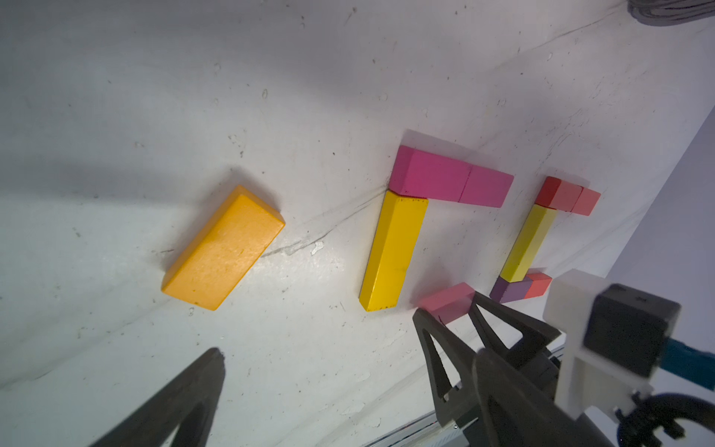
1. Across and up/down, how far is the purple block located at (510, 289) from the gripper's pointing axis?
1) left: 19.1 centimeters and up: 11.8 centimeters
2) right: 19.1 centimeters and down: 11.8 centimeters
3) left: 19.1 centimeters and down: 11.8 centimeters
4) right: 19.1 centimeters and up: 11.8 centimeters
2
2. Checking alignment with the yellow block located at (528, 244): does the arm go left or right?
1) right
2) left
1
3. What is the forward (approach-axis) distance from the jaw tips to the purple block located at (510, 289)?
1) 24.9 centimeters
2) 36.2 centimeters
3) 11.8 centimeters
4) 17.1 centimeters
4
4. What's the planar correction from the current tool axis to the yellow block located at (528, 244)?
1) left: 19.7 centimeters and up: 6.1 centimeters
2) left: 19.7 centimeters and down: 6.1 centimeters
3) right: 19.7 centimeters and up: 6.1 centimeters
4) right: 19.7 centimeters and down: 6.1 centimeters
4
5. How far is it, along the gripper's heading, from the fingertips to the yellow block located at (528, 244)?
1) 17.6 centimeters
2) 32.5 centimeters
1
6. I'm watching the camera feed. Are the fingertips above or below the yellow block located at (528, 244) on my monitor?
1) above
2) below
2
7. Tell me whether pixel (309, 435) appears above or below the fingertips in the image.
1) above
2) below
2
